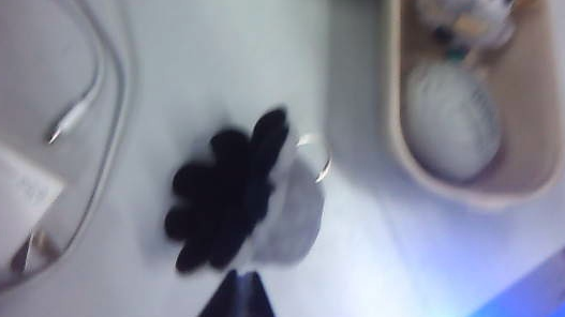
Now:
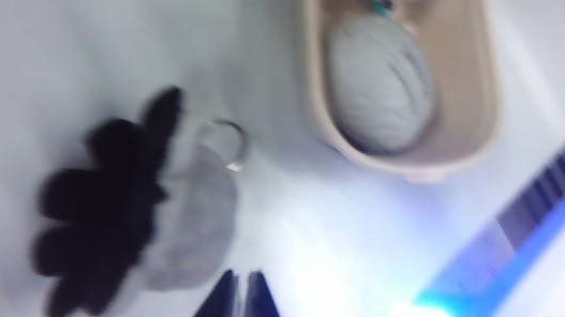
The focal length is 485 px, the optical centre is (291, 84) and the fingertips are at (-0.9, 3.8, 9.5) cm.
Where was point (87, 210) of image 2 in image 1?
[208, 195]
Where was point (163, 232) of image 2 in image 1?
[269, 218]
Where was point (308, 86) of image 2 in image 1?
[387, 116]
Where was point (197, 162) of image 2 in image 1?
[296, 169]
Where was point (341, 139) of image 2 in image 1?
[412, 164]
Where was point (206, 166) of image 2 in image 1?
[301, 173]
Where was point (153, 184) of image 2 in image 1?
[265, 180]
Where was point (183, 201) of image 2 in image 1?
[284, 197]
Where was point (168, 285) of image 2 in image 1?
[269, 259]
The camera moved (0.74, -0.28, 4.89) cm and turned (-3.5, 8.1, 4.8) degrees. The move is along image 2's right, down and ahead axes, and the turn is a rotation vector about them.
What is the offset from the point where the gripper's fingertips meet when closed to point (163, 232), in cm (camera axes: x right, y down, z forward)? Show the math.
In image 1: (269, 218)
Lens distortion: small
Without the rotation = (269, 218) rotated by (3.5, -8.1, -4.8) degrees = (210, 193)
Shift in x = 210 - 163 = 47 px
Pixels from centre = 210 - 291 = -81 px
Depth = (focal length * move right - pixels from centre * move ahead) / shift = (485 * 0.74 - (-81) * 4.89) / 47 = (358.9 - (-396.09)) / 47 = 754.99 / 47 = 16.1 cm
Right of the camera = (x - centre x) * depth / focal length = (163 - 291) * 16.1 / 485 = -4.2 cm
Down from the camera = (y - centre y) * depth / focal length = (232 - 84) * 16.1 / 485 = 4.9 cm
From the fingertips = (right, down, depth) - fingertips = (-4.2, 4.9, 16.1) - (-0.9, 3.8, 9.5) = (-3.3, 1.1, 6.6) cm
Between the fingers? no
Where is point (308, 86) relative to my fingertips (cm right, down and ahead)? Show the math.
In image 1: (387, 116)
Lens distortion: small
Without the rotation = (387, 116) rotated by (3.5, -8.1, -4.8) degrees = (318, 81)
Shift in x = 318 - 308 = 10 px
Pixels from centre = 318 - 291 = 27 px
Depth = (focal length * move right - pixels from centre * move ahead) / shift = (485 * 0.74 - 27 * 4.89) / 10 = (358.9 - 132.03) / 10 = 226.87 / 10 = 22.7 cm
Right of the camera = (x - centre x) * depth / focal length = (308 - 291) * 22.7 / 485 = 0.8 cm
Down from the camera = (y - centre y) * depth / focal length = (86 - 84) * 22.7 / 485 = 0.1 cm
From the fingertips = (right, down, depth) - fingertips = (0.8, 0.1, 22.7) - (-0.9, 3.8, 9.5) = (1.7, -3.7, 13.2) cm
Between the fingers? no
